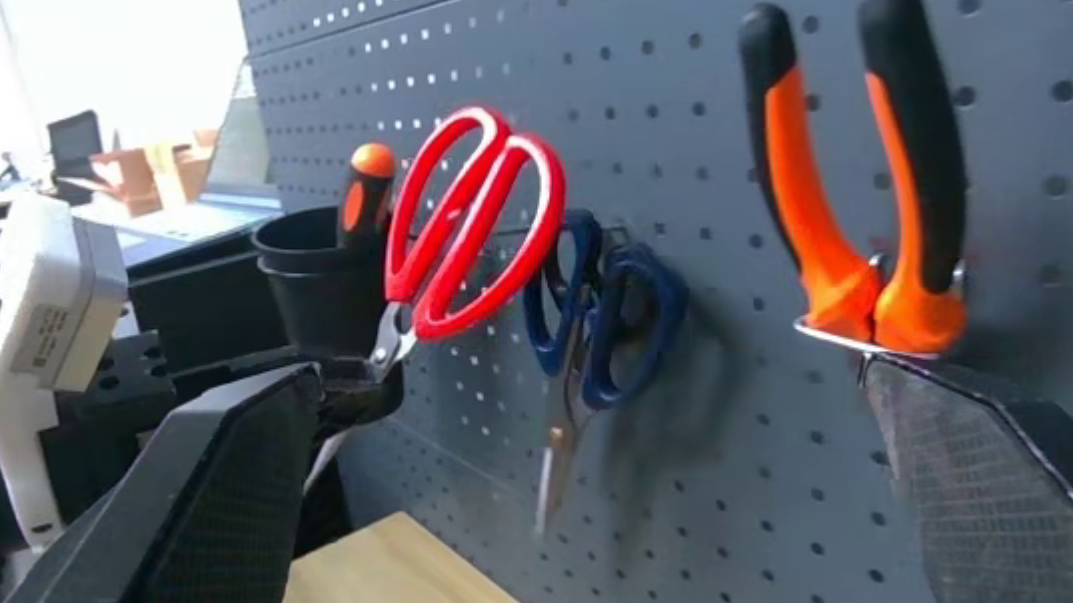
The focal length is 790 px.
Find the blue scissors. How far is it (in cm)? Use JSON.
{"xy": [576, 350], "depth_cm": 35.2}
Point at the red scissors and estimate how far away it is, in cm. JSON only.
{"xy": [424, 274], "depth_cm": 28.6}
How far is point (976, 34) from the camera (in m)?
0.202
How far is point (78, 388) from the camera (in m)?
0.217
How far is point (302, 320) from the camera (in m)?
0.421
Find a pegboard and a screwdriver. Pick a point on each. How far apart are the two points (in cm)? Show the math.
Pegboard: pixel (726, 558), depth ≈ 34.5 cm
Screwdriver: pixel (366, 198), depth ≈ 39.7 cm
Gap in the image plane ≈ 23.5 cm
Depth gap = 39.7 − 34.5 = 5.2 cm
Total distance = √(gap in the image plane² + depth gap²) = √(23.5² + 5.2²) = 24.1 cm
